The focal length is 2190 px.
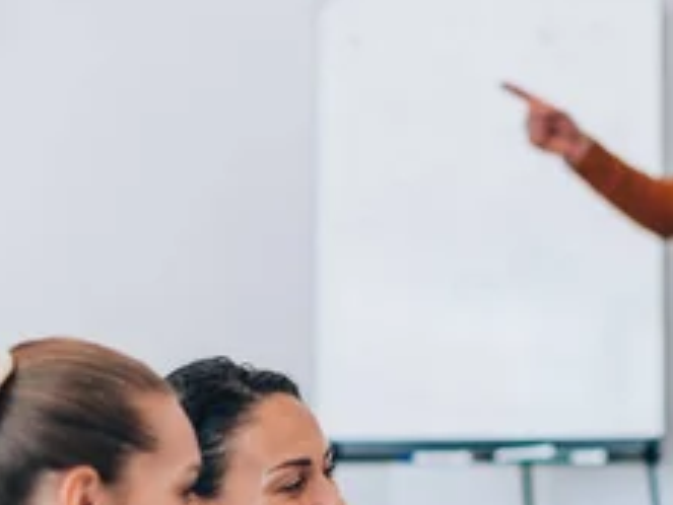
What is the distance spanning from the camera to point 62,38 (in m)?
5.23

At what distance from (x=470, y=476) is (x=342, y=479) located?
36 centimetres

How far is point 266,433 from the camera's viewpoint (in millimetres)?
2569

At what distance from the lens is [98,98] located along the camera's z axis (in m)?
5.28

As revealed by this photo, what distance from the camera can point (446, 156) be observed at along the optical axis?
5.03m

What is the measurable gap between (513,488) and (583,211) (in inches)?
30.7

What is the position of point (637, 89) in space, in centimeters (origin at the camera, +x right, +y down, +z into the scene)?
(67, -36, 487)

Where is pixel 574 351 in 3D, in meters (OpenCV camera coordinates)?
(0.53, 0.22, 4.88)

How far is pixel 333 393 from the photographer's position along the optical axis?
5045 millimetres

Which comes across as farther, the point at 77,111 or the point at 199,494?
the point at 77,111

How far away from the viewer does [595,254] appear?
4888mm

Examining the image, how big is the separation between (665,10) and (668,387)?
0.86 meters

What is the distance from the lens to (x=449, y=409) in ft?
16.3

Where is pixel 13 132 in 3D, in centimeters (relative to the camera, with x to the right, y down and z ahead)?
(-76, -28, 517)

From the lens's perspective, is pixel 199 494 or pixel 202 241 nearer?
pixel 199 494

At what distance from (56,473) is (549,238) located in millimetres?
3288

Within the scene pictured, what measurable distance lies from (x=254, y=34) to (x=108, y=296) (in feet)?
2.46

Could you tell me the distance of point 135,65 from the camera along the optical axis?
532 cm

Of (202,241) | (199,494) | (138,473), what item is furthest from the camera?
(202,241)

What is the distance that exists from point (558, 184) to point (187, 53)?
1.02 m

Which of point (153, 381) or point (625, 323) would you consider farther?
point (625, 323)

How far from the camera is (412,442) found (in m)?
4.99

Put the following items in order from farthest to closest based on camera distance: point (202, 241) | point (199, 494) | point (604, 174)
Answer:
point (202, 241) → point (604, 174) → point (199, 494)
